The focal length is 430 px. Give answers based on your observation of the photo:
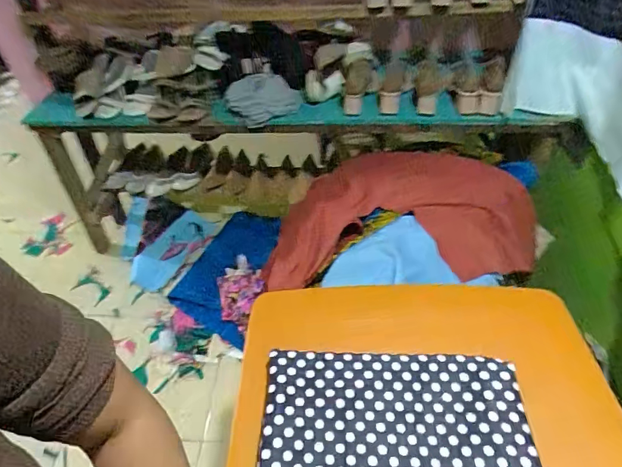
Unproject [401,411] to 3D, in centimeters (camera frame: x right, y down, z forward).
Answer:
(11.0, 21.5, 52.2)

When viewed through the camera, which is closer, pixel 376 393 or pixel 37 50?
pixel 376 393

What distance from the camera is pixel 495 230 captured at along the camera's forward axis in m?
1.045

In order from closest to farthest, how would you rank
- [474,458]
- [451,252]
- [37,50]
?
[474,458] < [451,252] < [37,50]

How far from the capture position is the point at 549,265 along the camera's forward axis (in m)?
1.237

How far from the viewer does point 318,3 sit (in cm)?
115.7

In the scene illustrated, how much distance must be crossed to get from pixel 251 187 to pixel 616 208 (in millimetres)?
1155

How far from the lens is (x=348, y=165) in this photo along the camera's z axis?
1.453 meters

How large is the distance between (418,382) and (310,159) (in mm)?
1206

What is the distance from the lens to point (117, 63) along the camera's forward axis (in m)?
1.386

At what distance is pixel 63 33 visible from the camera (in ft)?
4.472

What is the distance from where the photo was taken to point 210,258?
165.7 cm

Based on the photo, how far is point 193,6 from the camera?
125.1cm

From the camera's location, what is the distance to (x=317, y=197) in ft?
5.184

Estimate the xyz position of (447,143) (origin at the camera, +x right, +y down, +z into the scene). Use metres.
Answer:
(0.403, -0.264, 1.277)

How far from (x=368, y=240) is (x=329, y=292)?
27.2 centimetres

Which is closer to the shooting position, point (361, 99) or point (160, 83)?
point (361, 99)

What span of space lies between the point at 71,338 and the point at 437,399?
424 mm

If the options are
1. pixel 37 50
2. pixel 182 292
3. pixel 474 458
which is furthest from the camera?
pixel 182 292

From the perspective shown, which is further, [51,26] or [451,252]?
[51,26]

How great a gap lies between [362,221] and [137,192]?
1032mm

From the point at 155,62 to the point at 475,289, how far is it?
48.06 inches

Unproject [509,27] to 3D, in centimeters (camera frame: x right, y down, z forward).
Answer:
(52.8, -54.9, 115.5)
